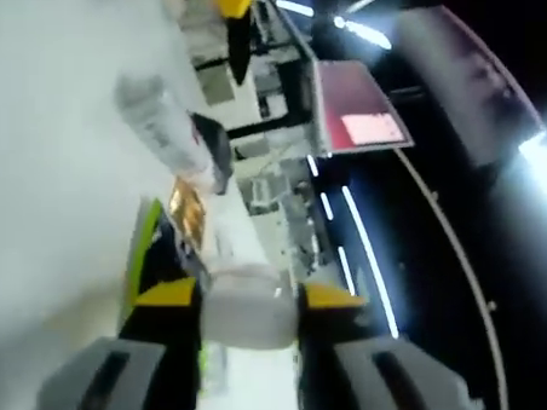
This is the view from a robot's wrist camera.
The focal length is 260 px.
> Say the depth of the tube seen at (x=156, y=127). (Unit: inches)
5 in or so.
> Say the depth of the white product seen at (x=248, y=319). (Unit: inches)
4 in or so.
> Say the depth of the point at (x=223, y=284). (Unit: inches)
4 in or so.
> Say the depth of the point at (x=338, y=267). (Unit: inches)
207 in or so.
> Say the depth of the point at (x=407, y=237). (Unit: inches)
145 in or so.
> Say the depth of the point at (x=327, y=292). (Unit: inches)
4 in or so.
